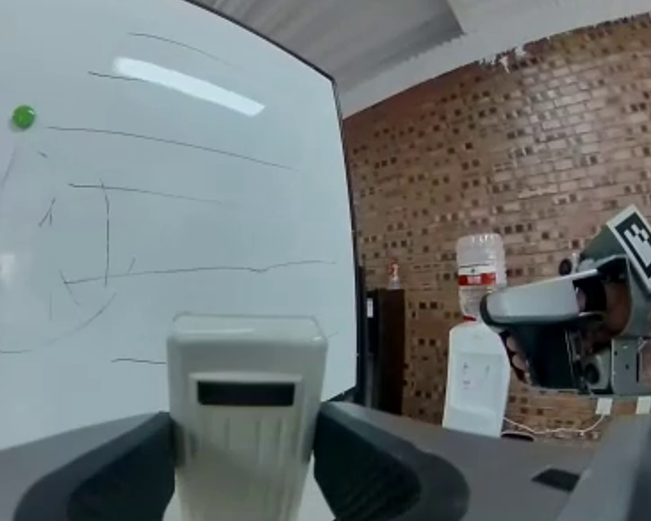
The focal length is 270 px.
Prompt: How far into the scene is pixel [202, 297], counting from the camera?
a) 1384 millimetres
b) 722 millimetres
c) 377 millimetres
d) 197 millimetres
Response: c) 377 millimetres

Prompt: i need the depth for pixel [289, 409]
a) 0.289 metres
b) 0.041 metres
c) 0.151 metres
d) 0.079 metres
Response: d) 0.079 metres

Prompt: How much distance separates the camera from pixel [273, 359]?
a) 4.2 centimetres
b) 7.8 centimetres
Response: b) 7.8 centimetres

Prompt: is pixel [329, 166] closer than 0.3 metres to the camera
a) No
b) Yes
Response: a) No

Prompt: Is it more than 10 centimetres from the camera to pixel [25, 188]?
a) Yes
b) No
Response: a) Yes

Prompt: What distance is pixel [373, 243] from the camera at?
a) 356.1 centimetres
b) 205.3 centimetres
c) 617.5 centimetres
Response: b) 205.3 centimetres

